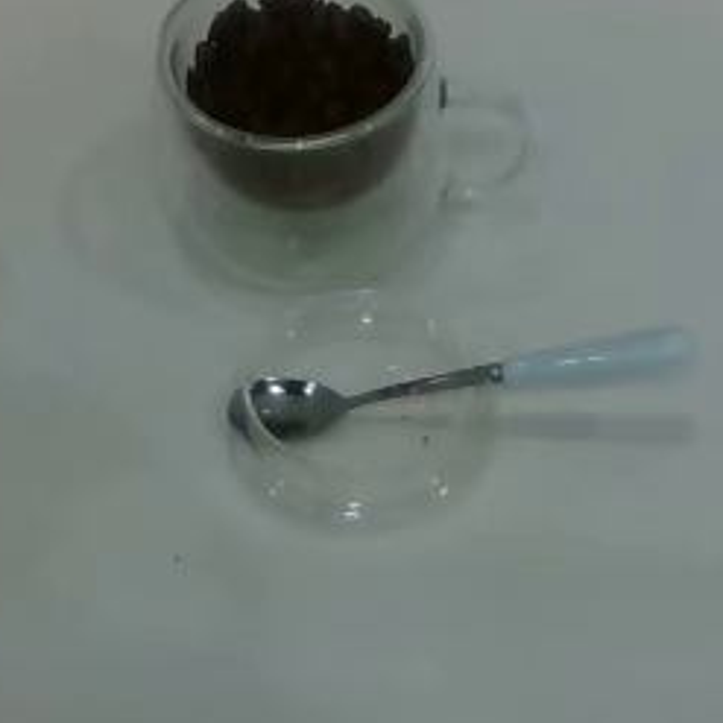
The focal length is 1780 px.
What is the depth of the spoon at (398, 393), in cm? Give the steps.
Actual span: about 15.1 cm
Edge pixels: (228, 415), (687, 357)
Apparent span = sqrt((687 - 228)^2 + (415 - 357)^2) = 463 px
Depth = focal length * actual span / apparent span = 1780 * 15.1 / 463 = 58.1 cm
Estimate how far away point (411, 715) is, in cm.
51.8
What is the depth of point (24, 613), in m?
0.54
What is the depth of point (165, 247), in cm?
61.6
